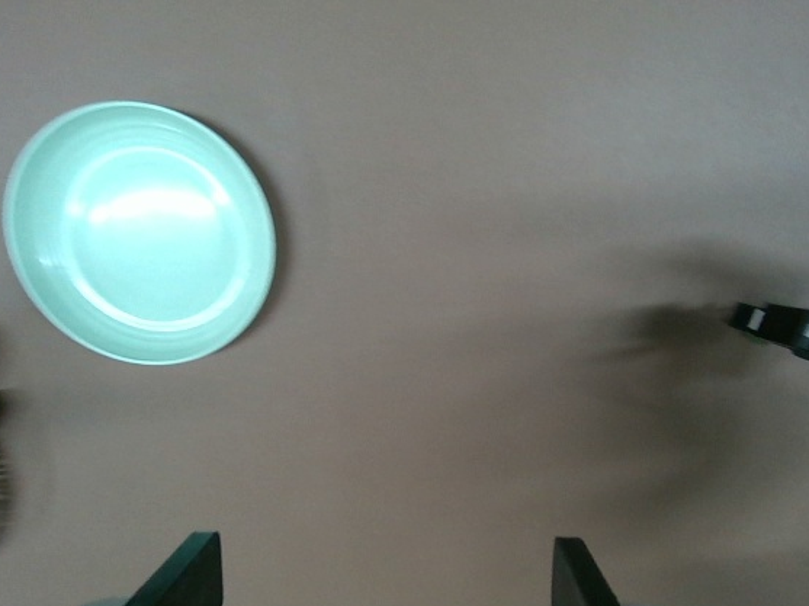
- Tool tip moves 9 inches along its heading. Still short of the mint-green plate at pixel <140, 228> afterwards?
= Yes
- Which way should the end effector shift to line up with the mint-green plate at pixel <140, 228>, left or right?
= left
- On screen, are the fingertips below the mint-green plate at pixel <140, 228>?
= Yes
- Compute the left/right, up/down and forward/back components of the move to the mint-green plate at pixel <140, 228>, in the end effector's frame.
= 8.5 inches left, then 5.4 inches up, then 11.5 inches forward
